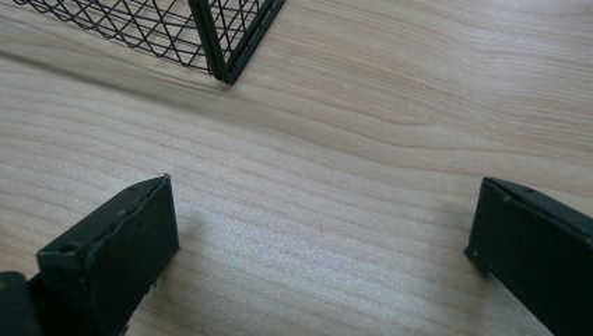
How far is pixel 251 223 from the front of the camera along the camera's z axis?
0.327 feet

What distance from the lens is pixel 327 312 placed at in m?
0.09

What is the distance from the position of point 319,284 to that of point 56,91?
5.11 inches

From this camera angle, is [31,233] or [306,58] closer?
[31,233]

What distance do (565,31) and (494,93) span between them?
0.186 feet

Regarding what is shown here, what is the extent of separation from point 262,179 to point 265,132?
0.02 meters

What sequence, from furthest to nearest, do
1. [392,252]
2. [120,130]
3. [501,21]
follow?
[501,21], [120,130], [392,252]

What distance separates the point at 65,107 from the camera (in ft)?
0.40

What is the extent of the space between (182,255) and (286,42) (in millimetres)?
99

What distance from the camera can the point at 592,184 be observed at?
10.6cm

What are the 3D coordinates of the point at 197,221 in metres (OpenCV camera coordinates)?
(-0.032, 0.018, 0.100)

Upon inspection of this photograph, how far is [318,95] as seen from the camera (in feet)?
0.40

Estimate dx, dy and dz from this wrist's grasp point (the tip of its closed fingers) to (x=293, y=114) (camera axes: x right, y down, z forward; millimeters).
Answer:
(-10, -27, 7)

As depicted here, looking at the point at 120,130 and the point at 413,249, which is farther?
the point at 120,130

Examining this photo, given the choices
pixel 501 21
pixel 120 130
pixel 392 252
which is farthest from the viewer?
pixel 501 21

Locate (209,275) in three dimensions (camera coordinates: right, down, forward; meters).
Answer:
(-0.026, 0.033, 0.092)

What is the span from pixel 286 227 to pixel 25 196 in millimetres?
91

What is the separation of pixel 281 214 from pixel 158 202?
4.0cm

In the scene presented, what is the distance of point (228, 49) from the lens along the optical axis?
129 mm

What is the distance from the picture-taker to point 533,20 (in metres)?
0.14

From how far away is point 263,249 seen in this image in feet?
0.31

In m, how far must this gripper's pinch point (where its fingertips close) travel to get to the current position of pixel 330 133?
0.02

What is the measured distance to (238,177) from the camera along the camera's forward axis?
10.7 centimetres

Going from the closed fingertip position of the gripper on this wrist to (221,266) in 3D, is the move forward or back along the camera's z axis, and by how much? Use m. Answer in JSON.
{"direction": "back", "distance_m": 0.019}

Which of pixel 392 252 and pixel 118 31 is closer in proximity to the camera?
pixel 392 252

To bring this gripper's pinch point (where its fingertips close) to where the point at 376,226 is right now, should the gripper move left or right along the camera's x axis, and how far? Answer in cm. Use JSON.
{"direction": "right", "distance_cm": 1.8}

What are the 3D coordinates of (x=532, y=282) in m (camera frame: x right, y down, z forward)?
(0.052, 0.025, 0.067)
